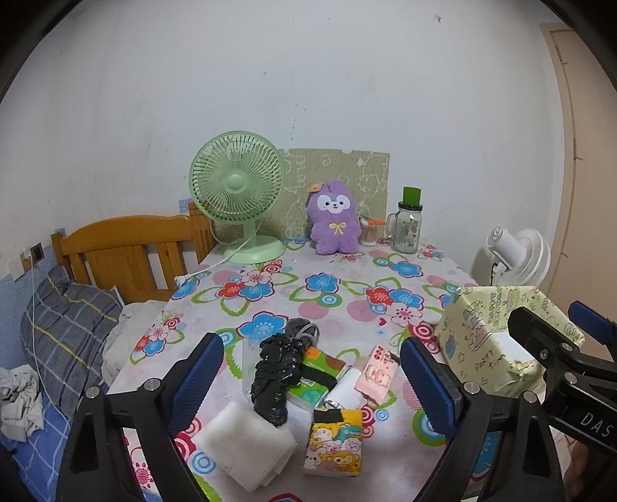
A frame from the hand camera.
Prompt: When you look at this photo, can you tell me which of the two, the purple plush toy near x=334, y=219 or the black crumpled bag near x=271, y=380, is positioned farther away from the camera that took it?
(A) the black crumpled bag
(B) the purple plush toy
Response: B

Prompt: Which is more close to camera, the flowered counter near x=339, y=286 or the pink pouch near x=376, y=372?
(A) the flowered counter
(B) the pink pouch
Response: B

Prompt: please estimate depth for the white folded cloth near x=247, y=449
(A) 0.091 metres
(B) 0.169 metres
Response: B

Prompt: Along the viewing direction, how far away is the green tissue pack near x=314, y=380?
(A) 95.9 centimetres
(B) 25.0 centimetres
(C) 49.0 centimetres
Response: B

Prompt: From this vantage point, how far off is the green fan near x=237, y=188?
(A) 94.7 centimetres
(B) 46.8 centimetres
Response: B

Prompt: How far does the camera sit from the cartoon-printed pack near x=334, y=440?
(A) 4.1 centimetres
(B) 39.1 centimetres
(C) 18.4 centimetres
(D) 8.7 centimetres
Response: C

